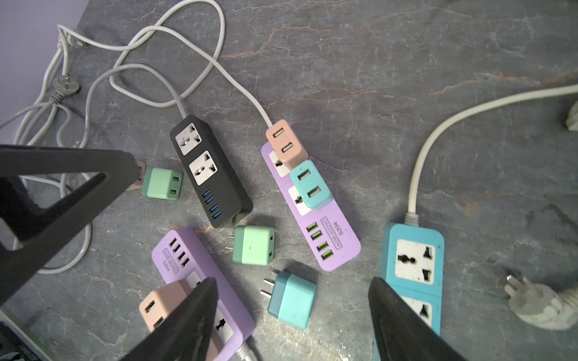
In this image, the depth of point (x=199, y=166) is roughly 27.8 cm.
The distance from point (x=70, y=348) to point (x=427, y=169) is 56.7 cm.
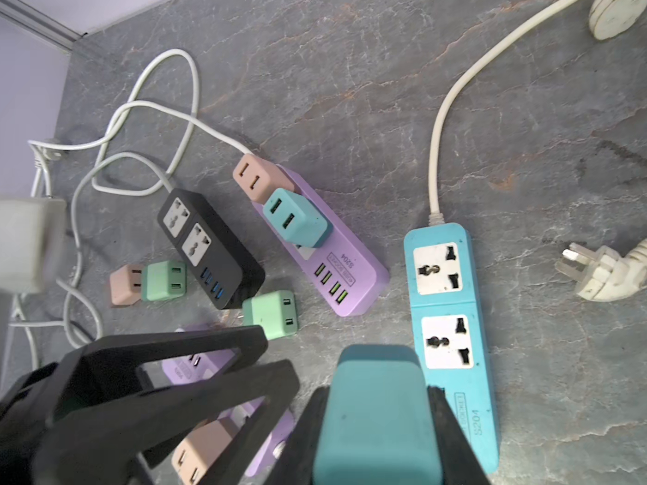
In this image, the depth of point (x=308, y=100) is roughly 35.2 cm.
The distance from point (x=136, y=326) to point (x=42, y=169) is 38.0 cm.
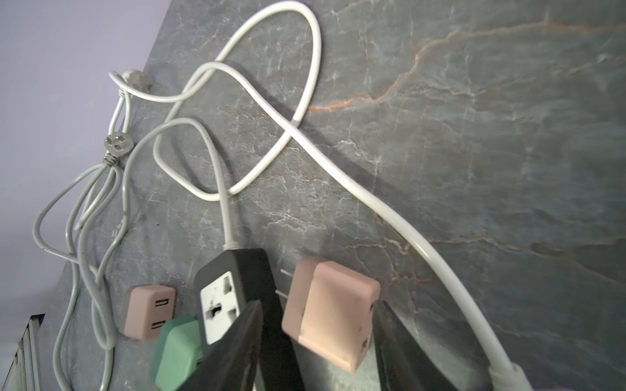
In this image, the depth of point (x=527, y=290) is roughly 9.8 cm.
The distance from point (x=527, y=290) to point (x=140, y=43) is 63.9 cm.
